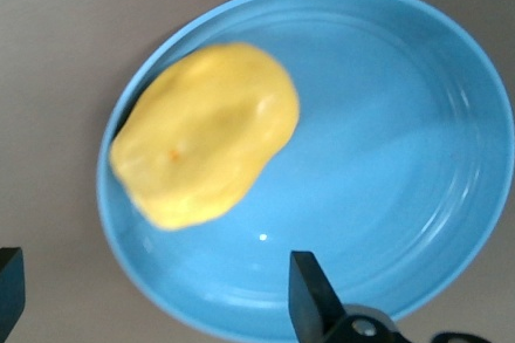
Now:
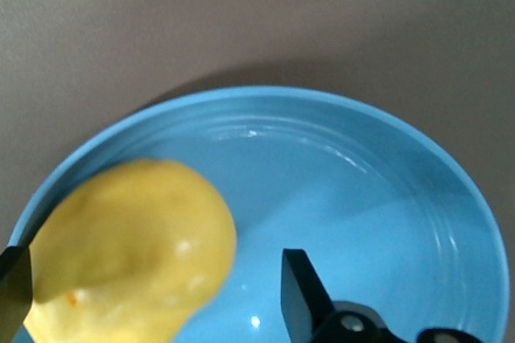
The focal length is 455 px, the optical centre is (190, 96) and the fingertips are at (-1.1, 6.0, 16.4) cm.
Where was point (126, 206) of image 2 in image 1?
[214, 74]
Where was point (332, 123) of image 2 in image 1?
[375, 15]
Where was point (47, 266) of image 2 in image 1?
[148, 131]
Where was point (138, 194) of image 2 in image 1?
[221, 65]
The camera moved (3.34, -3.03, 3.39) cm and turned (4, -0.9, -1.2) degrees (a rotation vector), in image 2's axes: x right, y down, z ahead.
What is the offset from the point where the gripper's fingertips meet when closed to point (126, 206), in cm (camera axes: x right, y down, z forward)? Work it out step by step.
In image 1: (214, 74)
Lens distortion: small
With the camera's turn undone = (214, 74) rotated by (-4, 0.9, 1.2) degrees = (221, 106)
Parallax in y = 106 − 206 = -100 px
Pixels from centre = 106 − 96 = 10 px
Depth = (focal length × move down − pixels from centre × move ahead) / parallax = (455 × (-3.03) − 10 × 3.39) / (-100) = (-1378.65 − 33.9) / (-100) = -1412.55 / (-100) = 14.1 cm
Right of the camera = (x − centre x) × depth / focal length = (126 − 190) × 14.1 / 455 = -2.0 cm
Down from the camera = (y − centre y) × depth / focal length = (206 − 96) × 14.1 / 455 = 3.4 cm
Offset = (right, down, depth) − fingertips = (-2.0, 3.4, 14.1) − (-1.1, 6.0, 16.4) = (-0.9, -2.6, -2.3) cm
Between the fingers? no
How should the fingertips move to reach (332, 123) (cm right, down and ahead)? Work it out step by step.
In image 1: (375, 15)
Lens distortion: small
With the camera's turn undone = (375, 15) rotated by (-4, 0.9, 1.2) degrees = (383, 51)
Parallax in y = 51 − 123 = -72 px
Pixels from centre = 51 − 96 = -45 px
Depth = (focal length × move down − pixels from centre × move ahead) / parallax = (455 × (-3.03) − (-45) × 3.39) / (-72) = (-1378.65 − (-152.55)) / (-72) = -1226.1 / (-72) = 17.0 cm
Right of the camera = (x − centre x) × depth / focal length = (332 − 190) × 17.0 / 455 = 5.3 cm
Down from the camera = (y − centre y) × depth / focal length = (123 − 96) × 17.0 / 455 = 1.0 cm
Offset = (right, down, depth) − fingertips = (5.3, 1.0, 17.0) − (-1.1, 6.0, 16.4) = (6.4, -5.0, 0.6) cm
Between the fingers? no
